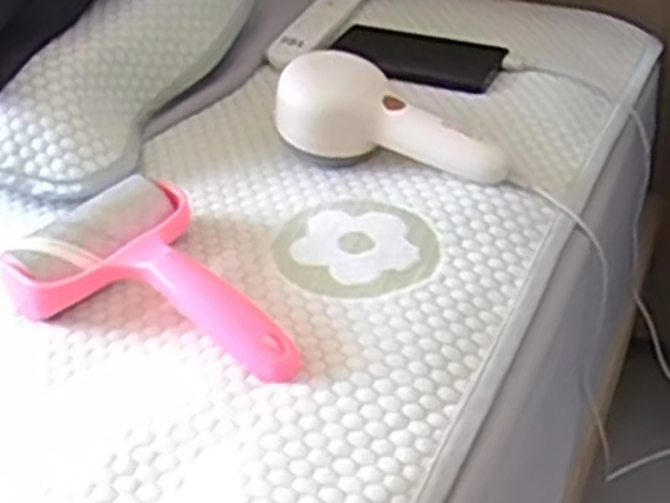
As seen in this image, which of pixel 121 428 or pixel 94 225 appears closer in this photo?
pixel 121 428

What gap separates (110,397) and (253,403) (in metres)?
0.079

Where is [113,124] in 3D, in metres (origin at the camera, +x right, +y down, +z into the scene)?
(-0.163, -0.093, 0.701)

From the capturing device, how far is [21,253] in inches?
21.84

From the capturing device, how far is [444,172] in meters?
0.646

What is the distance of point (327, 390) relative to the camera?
495 mm

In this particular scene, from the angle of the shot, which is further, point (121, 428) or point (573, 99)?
point (573, 99)

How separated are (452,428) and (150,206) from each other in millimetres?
251

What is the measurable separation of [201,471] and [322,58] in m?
0.332

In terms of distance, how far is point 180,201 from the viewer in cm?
61.0

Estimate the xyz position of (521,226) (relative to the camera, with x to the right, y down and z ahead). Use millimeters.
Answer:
(121, -16, 608)

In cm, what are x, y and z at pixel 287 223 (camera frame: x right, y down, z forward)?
(-3.1, -1.8, 62.1)

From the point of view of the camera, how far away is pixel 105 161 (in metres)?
0.677

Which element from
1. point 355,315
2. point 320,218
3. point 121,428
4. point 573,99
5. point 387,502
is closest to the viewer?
point 387,502

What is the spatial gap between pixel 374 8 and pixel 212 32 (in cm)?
17.6

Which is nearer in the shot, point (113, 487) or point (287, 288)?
point (113, 487)

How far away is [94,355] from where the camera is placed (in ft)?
1.767

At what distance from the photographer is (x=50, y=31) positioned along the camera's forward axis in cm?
69.9

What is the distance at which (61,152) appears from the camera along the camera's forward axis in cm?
66.6

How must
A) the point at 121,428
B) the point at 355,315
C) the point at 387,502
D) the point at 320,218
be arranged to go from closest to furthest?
the point at 387,502
the point at 121,428
the point at 355,315
the point at 320,218

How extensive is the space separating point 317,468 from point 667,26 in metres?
0.646

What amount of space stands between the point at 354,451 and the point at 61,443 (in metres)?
0.147

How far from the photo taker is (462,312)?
0.544 meters
